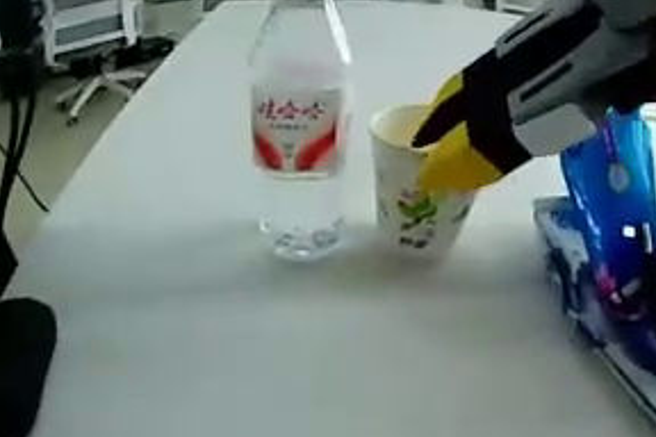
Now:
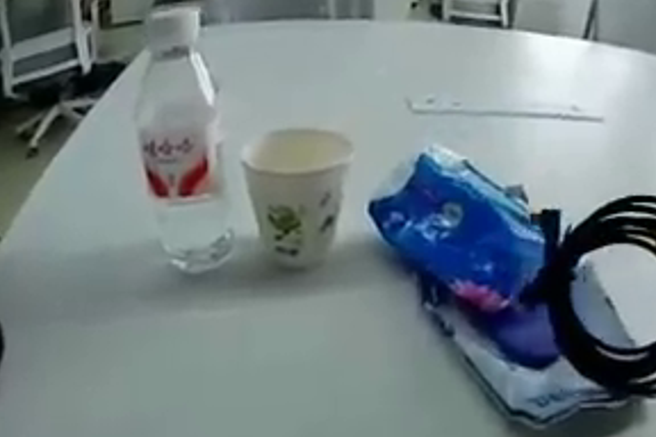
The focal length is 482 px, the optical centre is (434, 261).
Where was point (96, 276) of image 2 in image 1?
[173, 257]
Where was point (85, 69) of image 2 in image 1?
[130, 42]
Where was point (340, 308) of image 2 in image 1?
[474, 310]
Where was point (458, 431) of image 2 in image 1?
out of view
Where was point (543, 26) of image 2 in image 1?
hidden
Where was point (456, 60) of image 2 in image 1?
hidden
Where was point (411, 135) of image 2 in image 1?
hidden
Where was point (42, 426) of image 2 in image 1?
out of view
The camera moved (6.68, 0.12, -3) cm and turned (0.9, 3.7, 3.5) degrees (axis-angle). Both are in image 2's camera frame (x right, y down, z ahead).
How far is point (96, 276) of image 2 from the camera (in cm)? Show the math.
Match in image 1: (173, 257)
Lens distortion: too large to triangulate
Estimated depth ≈ 28.9 cm
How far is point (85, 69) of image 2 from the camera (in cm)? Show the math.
Match in image 1: (130, 42)
Lens distortion: too large to triangulate
Estimated depth ≈ 181.9 cm
